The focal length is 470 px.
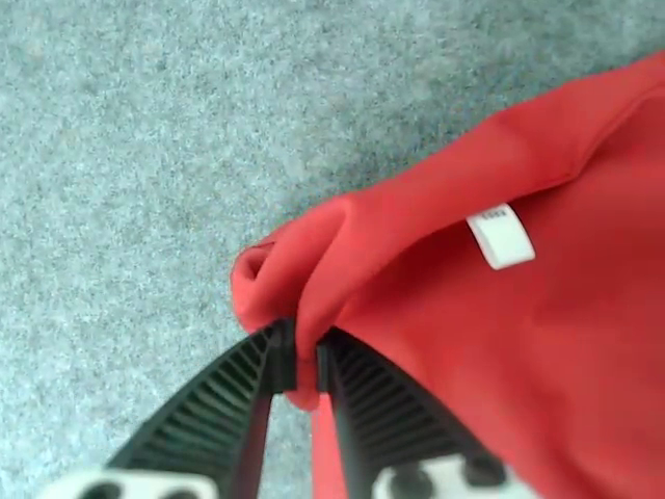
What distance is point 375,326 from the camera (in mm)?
157

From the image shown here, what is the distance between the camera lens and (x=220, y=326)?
189 millimetres

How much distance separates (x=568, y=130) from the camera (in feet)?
0.436

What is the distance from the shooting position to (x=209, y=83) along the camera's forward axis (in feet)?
0.617

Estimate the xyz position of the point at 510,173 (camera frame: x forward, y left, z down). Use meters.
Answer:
(0.133, -0.051, -0.022)

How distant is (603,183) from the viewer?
0.464 feet

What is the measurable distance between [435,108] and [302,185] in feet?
0.181

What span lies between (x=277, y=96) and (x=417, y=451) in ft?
0.460

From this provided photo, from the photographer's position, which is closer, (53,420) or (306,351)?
(306,351)

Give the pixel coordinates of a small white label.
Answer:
(501, 236)

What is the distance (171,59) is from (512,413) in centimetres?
18.3

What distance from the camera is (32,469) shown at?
0.709ft

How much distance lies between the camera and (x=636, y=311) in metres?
0.139

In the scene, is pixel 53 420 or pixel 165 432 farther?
pixel 53 420

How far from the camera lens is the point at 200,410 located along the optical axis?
0.094 meters

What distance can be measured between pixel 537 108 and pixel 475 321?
6.6 cm

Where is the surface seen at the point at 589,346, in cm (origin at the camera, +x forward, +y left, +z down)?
(14.2, -7.8, 2.9)

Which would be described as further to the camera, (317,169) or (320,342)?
(317,169)
